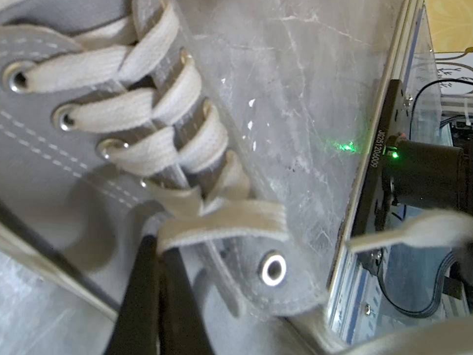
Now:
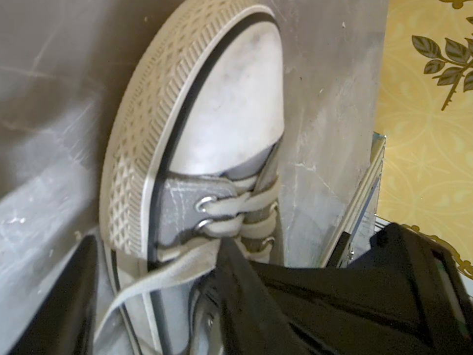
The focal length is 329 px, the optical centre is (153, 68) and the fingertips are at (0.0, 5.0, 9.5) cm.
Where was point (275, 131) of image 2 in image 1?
out of view
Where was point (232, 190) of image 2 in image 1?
[61, 43]
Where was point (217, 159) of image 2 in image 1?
out of view
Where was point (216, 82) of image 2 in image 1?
out of view
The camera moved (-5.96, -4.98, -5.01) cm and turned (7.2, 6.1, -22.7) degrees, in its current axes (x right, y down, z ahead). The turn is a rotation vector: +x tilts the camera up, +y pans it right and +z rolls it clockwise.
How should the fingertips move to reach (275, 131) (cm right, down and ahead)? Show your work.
Match in image 1: out of view, so can't triangulate
Depth ≈ 13.6 cm
Right of the camera ≈ 5.0 cm
Down from the camera ≈ 2.4 cm
Offset = (right, down, depth) - fingertips = (5.0, 2.4, 13.6) - (0.0, 5.0, 9.5) = (5.0, -2.6, 4.1) cm
Is that point where the fingertips would close? no
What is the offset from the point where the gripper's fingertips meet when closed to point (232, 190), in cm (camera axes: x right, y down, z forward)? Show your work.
Match in image 1: (61, 43)
Lens distortion: small
Without the rotation = (61, 43) rotated by (-7.2, -6.1, 22.7) degrees = (33, 42)
Shift in x = 33 - 232 = -199 px
Pixels from centre = 33 - 153 = -120 px
Depth = (focal length × move right - pixels from centre × move ahead) / shift = (329 × (-5.96) - (-120) × (-5.01)) / (-199) = (-1960.84 - 601.2) / (-199) = -2562.04 / (-199) = 12.9 cm
Right of the camera ≈ 3.1 cm
Down from the camera ≈ 4.5 cm
Offset = (right, down, depth) - fingertips = (3.1, 4.5, 12.9) - (0.0, 5.0, 9.5) = (3.1, -0.5, 3.4) cm
Is that point where the fingertips would close? no
